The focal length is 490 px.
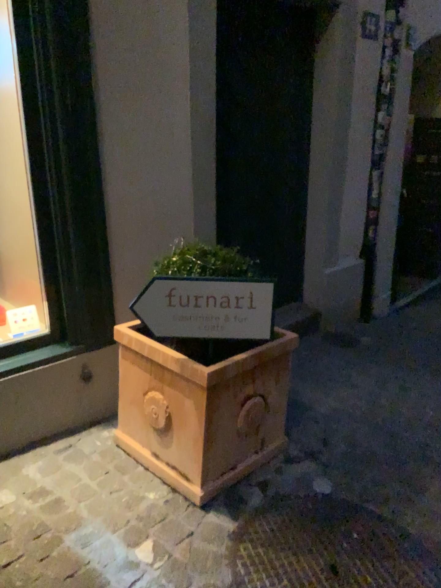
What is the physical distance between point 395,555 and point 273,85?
267 cm

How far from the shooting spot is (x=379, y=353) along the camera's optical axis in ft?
11.1

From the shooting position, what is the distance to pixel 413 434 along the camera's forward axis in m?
2.39

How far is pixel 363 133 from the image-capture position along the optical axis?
3.56 metres

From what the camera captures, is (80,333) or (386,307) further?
(386,307)

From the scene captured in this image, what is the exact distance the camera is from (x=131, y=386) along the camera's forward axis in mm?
2074

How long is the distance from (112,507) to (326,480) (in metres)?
0.86

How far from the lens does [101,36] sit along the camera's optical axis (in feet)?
6.72

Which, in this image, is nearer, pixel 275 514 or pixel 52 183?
pixel 275 514

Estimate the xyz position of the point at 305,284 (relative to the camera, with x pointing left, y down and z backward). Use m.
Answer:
(-0.65, -0.02, -3.73)

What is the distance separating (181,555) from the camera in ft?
5.26

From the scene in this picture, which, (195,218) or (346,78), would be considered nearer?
(195,218)

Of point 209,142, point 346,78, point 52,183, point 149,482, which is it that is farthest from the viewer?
point 346,78

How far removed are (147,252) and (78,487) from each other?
1.11m

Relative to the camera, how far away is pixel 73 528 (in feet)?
5.51

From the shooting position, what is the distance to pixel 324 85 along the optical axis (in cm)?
332

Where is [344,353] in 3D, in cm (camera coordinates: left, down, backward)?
(-85, 45, -335)

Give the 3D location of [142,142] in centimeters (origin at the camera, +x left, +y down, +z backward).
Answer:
(36, -68, -229)

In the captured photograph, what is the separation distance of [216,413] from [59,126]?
131 cm

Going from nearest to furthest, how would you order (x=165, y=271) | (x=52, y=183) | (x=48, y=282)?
(x=165, y=271) < (x=52, y=183) < (x=48, y=282)

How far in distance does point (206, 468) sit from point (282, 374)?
48 cm

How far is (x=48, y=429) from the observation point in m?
2.21

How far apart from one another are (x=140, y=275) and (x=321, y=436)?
117cm
